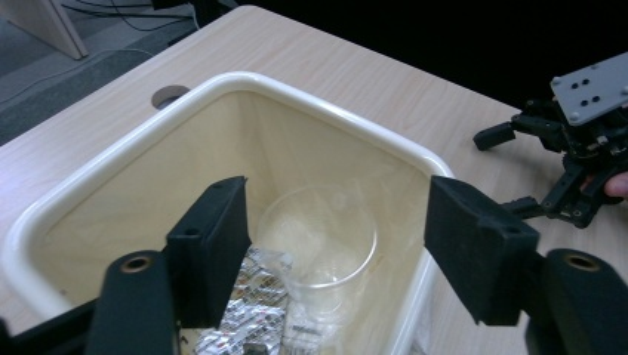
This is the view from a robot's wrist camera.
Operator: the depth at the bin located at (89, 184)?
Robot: Approximately 5.7 in.
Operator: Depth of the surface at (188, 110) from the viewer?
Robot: Approximately 7.2 in.
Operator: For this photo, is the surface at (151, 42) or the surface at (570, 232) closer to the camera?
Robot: The surface at (570, 232).
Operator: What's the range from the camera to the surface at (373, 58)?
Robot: Approximately 19.1 in.
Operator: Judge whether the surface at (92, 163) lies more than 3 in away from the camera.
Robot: Yes.
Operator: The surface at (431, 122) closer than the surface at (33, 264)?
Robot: No.
